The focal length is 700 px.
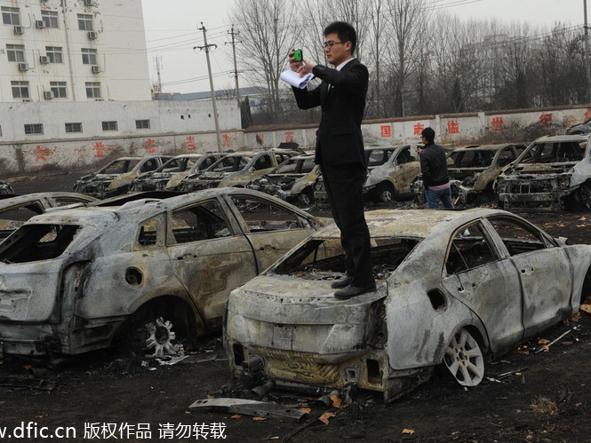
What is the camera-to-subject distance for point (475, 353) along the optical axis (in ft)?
17.4

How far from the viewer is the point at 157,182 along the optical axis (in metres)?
24.0

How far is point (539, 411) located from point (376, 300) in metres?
1.30

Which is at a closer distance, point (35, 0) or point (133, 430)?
point (133, 430)

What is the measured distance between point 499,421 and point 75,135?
48192 mm

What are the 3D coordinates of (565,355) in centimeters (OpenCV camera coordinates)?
(225, 112, 580)

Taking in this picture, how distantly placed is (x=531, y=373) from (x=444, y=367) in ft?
2.64

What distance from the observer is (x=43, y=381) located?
6239mm

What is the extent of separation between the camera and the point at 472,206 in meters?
16.4

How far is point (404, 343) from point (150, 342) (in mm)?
2816

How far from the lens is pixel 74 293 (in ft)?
20.6

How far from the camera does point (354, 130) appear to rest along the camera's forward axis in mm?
5068

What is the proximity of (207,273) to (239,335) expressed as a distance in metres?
1.67

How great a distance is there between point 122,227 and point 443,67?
56.4 m

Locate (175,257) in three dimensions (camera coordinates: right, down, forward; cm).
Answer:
(-117, 35, 687)

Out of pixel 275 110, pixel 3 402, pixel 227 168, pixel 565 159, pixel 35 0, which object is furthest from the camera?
pixel 275 110

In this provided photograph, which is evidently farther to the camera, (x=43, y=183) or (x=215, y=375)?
(x=43, y=183)

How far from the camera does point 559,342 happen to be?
6171 millimetres

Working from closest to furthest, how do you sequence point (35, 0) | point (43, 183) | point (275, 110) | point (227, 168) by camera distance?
point (227, 168), point (43, 183), point (35, 0), point (275, 110)

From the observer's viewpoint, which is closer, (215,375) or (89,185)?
(215,375)

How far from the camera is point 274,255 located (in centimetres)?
767

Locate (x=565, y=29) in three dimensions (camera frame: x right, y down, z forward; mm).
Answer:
(23368, -16604, 60324)

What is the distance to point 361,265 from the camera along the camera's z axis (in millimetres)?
5044
